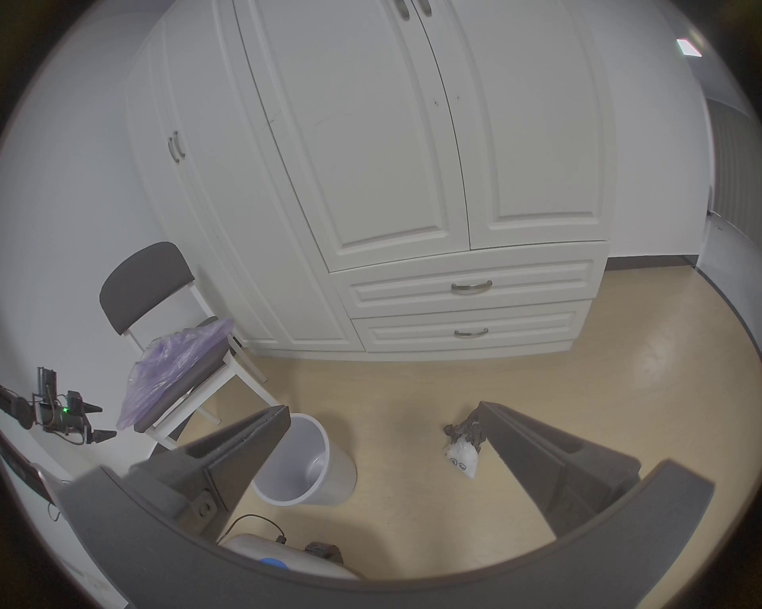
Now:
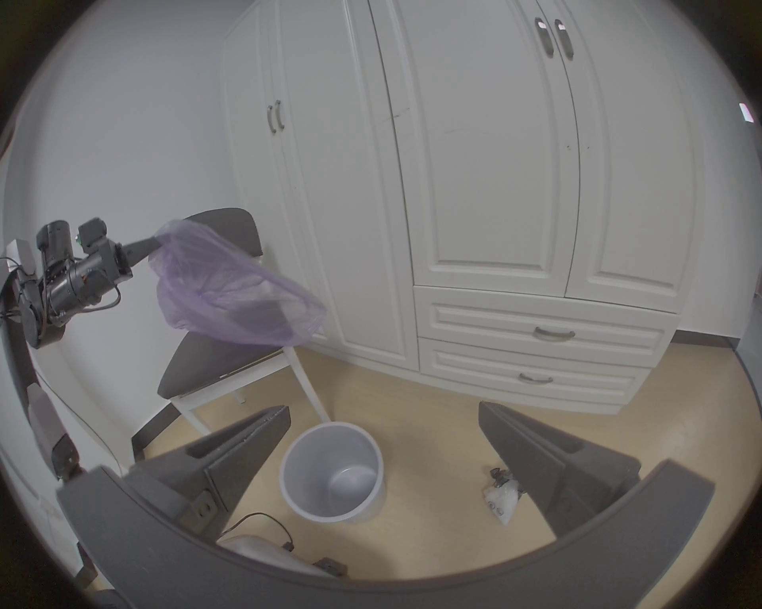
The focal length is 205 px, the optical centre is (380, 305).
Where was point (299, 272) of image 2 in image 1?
[233, 286]
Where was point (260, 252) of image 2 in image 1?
[191, 278]
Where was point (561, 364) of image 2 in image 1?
[491, 314]
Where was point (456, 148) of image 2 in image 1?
[328, 136]
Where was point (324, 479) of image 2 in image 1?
[300, 470]
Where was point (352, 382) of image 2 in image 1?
[310, 376]
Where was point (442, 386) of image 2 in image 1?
[391, 359]
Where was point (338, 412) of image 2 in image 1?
[302, 406]
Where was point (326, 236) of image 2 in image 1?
[243, 247]
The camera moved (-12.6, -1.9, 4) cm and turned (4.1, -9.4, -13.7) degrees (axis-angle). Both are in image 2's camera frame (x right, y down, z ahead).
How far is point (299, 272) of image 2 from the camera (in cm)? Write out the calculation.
In image 1: (233, 286)
Lens distortion: too large to triangulate
Estimated depth ≈ 80.0 cm
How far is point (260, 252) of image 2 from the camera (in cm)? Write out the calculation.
In image 1: (191, 278)
Lens distortion: too large to triangulate
Estimated depth ≈ 67.2 cm
